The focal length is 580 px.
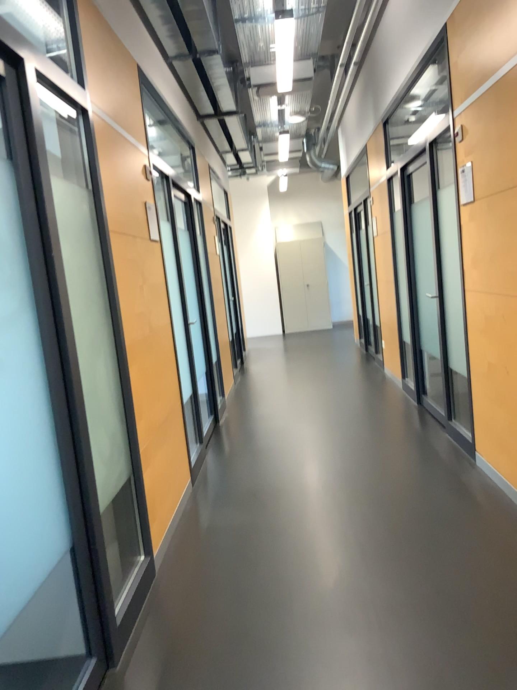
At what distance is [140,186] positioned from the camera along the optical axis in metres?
3.19

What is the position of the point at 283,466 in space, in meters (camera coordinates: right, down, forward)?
(0.16, 0.84, 3.93)

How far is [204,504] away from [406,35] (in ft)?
11.6

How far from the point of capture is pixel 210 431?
4.65 m

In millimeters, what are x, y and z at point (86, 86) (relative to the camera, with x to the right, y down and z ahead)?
(-728, -1078, 2420)

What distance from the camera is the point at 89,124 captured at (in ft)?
8.00

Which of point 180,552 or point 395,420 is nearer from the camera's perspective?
point 180,552

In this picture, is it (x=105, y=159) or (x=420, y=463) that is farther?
(x=420, y=463)

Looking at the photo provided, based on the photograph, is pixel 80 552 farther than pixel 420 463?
No

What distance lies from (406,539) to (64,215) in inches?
82.5

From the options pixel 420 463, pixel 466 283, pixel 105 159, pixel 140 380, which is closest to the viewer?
pixel 105 159

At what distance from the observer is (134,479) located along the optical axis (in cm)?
259

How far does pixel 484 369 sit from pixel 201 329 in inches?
86.0

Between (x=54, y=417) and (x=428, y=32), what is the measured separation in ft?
11.6

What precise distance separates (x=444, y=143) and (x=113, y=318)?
8.24ft

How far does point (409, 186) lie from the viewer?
4.58m

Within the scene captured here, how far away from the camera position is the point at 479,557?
8.22 feet

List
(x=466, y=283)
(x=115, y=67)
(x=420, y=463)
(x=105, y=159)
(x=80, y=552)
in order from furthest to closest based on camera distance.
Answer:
1. (x=420, y=463)
2. (x=466, y=283)
3. (x=115, y=67)
4. (x=105, y=159)
5. (x=80, y=552)

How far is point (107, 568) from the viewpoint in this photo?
2088 millimetres

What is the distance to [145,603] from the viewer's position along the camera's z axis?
7.86ft

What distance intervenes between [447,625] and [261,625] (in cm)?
68

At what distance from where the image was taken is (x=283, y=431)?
473 cm

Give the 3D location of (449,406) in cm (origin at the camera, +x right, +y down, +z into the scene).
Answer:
(149, 50, 452)
